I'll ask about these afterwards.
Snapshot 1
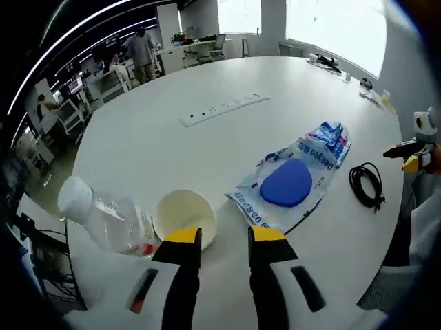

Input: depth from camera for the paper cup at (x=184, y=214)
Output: about 18.2 cm
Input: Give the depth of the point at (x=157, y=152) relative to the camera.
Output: about 30.7 cm
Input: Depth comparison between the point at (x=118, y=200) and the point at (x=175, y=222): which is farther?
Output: the point at (x=118, y=200)
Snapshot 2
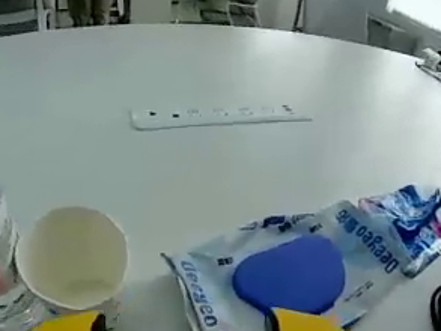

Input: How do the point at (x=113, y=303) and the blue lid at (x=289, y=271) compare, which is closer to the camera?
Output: the point at (x=113, y=303)
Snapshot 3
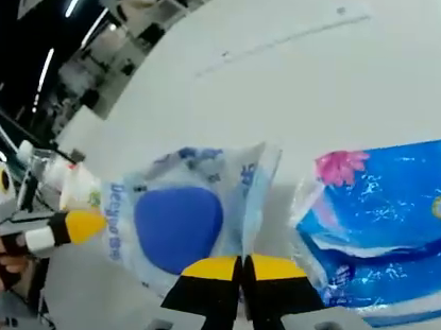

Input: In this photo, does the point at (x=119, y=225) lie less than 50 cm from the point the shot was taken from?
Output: yes
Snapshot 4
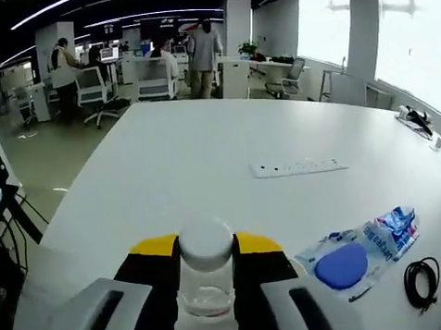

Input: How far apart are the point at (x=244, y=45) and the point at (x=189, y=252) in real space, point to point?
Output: about 379.6 cm
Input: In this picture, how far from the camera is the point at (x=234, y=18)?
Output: about 453.4 cm
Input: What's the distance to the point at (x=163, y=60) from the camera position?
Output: about 191.2 cm
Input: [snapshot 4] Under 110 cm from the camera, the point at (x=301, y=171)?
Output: yes
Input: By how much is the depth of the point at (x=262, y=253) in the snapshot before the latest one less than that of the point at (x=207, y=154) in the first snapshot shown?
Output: 14.8 cm
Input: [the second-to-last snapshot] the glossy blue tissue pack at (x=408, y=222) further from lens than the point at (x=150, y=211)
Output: no
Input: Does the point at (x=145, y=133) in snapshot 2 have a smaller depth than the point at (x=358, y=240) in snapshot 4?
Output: no
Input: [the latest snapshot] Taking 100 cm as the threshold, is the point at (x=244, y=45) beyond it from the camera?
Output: yes
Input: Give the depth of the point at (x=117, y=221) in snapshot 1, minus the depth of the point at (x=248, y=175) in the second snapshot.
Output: -28.6 cm
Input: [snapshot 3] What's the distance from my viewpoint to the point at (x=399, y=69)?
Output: about 13.5 cm
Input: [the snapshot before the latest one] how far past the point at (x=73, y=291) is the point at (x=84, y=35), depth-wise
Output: about 311.9 cm
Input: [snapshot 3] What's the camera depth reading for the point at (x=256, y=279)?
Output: about 8.1 cm
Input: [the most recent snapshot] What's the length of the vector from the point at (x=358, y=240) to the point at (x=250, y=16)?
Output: about 625.1 cm
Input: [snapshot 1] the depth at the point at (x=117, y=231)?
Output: about 8.4 cm
